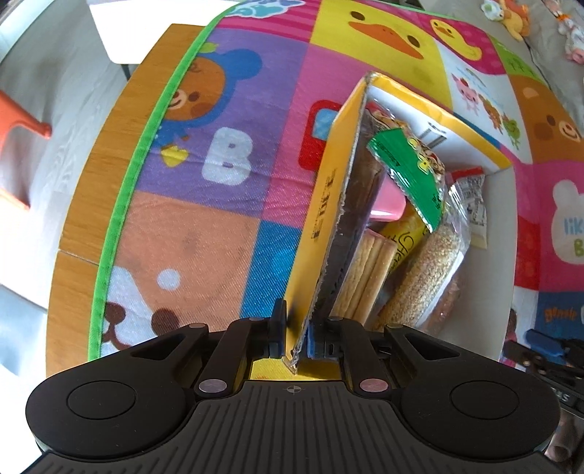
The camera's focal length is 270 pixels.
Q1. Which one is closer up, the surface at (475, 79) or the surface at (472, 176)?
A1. the surface at (472, 176)

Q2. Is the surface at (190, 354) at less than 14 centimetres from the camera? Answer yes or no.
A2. yes

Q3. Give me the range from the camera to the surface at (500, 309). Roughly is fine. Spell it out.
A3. fifteen centimetres

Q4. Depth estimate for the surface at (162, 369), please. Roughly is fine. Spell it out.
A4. six centimetres

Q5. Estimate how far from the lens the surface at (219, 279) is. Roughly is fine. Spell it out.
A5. nineteen centimetres

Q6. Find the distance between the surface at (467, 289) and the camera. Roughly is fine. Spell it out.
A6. eighteen centimetres

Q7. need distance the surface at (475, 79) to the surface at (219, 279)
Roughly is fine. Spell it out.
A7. forty-nine centimetres

